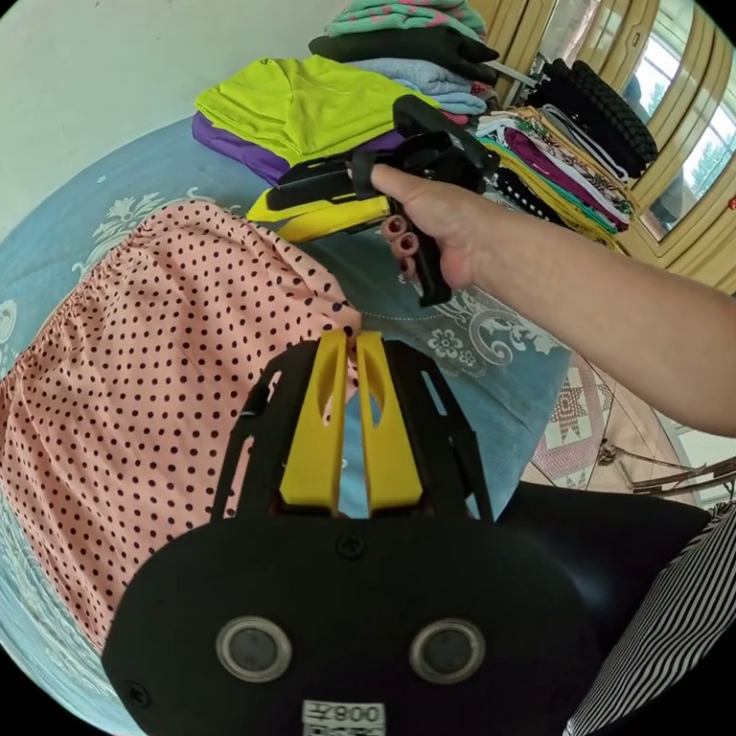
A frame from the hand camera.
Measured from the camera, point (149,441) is 8 inches away.
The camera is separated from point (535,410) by 11 inches.
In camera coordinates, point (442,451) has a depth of 3 inches.
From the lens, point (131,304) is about 9 inches away.
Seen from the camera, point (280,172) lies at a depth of 12 inches.
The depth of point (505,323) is 13 inches.
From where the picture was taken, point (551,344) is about 13 inches away.
